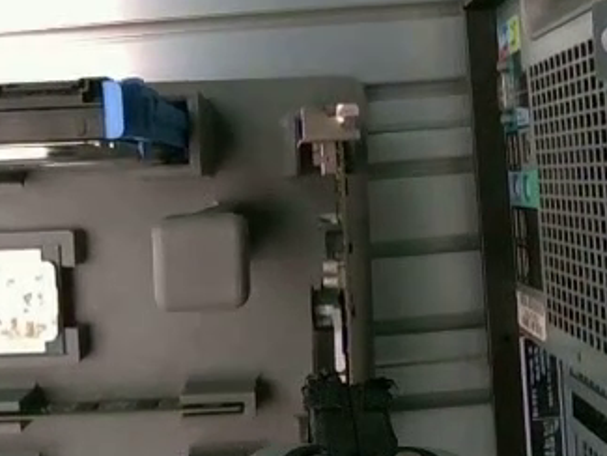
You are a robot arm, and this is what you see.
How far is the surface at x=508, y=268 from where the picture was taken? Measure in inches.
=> 14.1 inches
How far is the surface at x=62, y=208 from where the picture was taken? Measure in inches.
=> 14.3 inches
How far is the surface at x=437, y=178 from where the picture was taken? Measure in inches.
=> 14.7 inches
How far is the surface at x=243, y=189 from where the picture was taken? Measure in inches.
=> 14.4 inches
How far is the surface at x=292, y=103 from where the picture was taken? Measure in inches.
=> 14.3 inches
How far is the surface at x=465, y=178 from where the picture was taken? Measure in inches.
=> 14.6 inches
